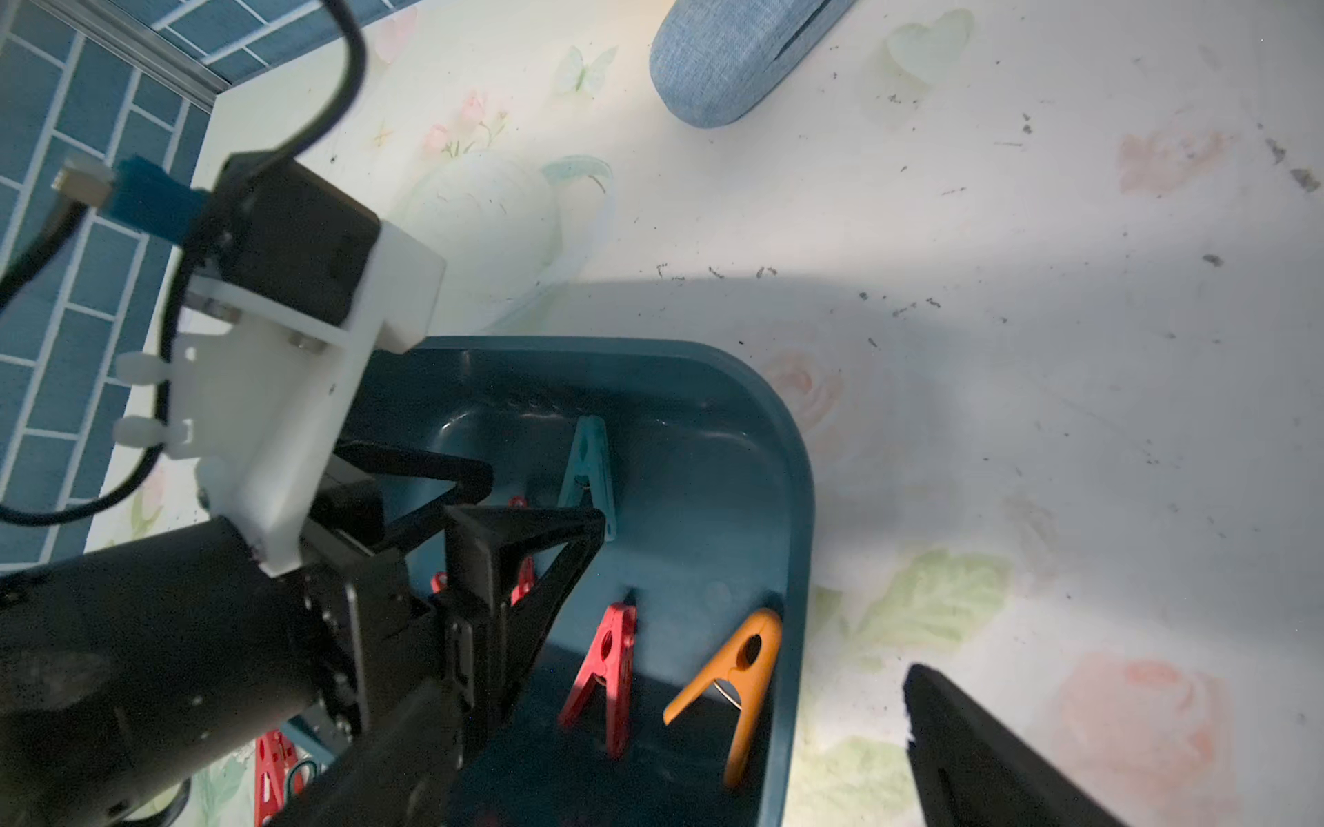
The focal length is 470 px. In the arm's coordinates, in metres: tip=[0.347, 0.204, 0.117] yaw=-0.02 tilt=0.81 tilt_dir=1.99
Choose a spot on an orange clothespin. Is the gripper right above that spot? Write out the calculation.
Orange clothespin: at (742, 664)
Where the gripper would land: (769, 630)
Error right in the image ~ -0.012 m
Error up in the image ~ -0.012 m
Image right, in the arm's axes = (cos(yaw), sin(yaw)) = (cos(-0.02), sin(-0.02)) = (1.000, -0.020)
Image up, in the arm's axes = (-sin(yaw), cos(yaw)) = (0.020, 1.000)
Move = error right * image right + error up * image up = -0.012 * (1.000, -0.020) + (-0.012) * (0.020, 1.000) = (-0.012, -0.012) m
Target = tip + move = (0.347, 0.204) + (-0.012, -0.012) = (0.335, 0.192) m
Length of the move = sqrt((-0.012)**2 + (-0.012)**2) = 0.017 m
Lined up (within 0.02 m)? 0.017 < 0.02, so yes
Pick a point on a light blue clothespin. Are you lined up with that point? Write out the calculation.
Light blue clothespin: at (590, 457)
Where the gripper would land: (769, 630)
Error right in the image ~ -0.080 m
Error up in the image ~ 0.066 m
Image right, in the arm's axes = (cos(yaw), sin(yaw)) = (cos(-0.02), sin(-0.02)) = (1.000, -0.020)
Image up, in the arm's axes = (-sin(yaw), cos(yaw)) = (0.020, 1.000)
Move = error right * image right + error up * image up = -0.080 * (1.000, -0.020) + 0.066 * (0.020, 1.000) = (-0.079, 0.068) m
Target = tip + move = (0.347, 0.204) + (-0.079, 0.068) = (0.268, 0.272) m
Length of the move = sqrt((-0.079)**2 + 0.068**2) = 0.104 m
Lined up (within 0.02 m)? 0.104 >= 0.02, so no
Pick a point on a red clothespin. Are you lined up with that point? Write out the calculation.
Red clothespin: at (609, 664)
Where the gripper would land: (769, 630)
Error right in the image ~ -0.070 m
Error up in the image ~ -0.017 m
Image right, in the arm's axes = (cos(yaw), sin(yaw)) = (cos(-0.02), sin(-0.02)) = (1.000, -0.020)
Image up, in the arm's axes = (-sin(yaw), cos(yaw)) = (0.020, 1.000)
Move = error right * image right + error up * image up = -0.070 * (1.000, -0.020) + (-0.017) * (0.020, 1.000) = (-0.070, -0.016) m
Target = tip + move = (0.347, 0.204) + (-0.070, -0.016) = (0.277, 0.188) m
Length of the move = sqrt((-0.070)**2 + (-0.016)**2) = 0.072 m
Lined up (within 0.02 m)? 0.072 >= 0.02, so no
